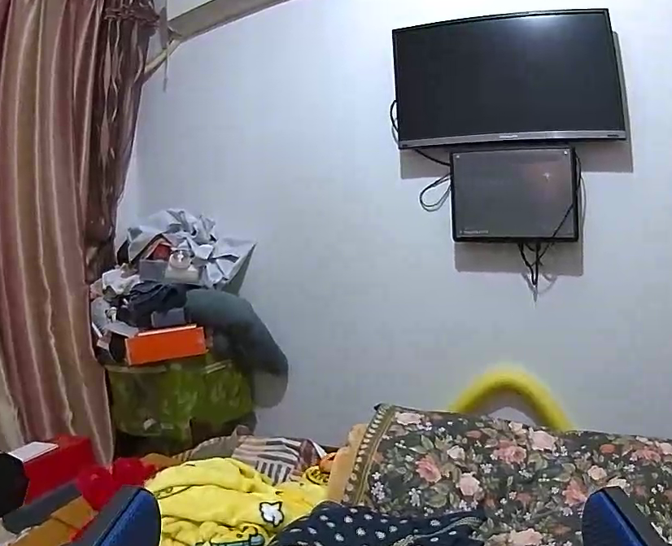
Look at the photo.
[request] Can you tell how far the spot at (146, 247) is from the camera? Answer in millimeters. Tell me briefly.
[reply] In camera coordinates, the spot at (146, 247) has a depth of 1860 millimeters.
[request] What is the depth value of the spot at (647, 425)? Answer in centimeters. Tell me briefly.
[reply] The spot at (647, 425) has a depth from the camera of 131.3 centimeters.
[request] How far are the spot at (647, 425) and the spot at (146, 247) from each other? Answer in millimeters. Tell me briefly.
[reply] The real-world distance between the spot at (647, 425) and the spot at (146, 247) is approximately 1894 millimeters.
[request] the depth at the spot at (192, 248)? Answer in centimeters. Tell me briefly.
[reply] From the lens, the spot at (192, 248) is about 185.8 centimeters away.
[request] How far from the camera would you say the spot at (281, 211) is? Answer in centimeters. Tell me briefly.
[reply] Along the camera's viewing axis, the spot at (281, 211) is 190.9 centimeters out.
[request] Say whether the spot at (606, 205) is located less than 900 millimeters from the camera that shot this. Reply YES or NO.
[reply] NO
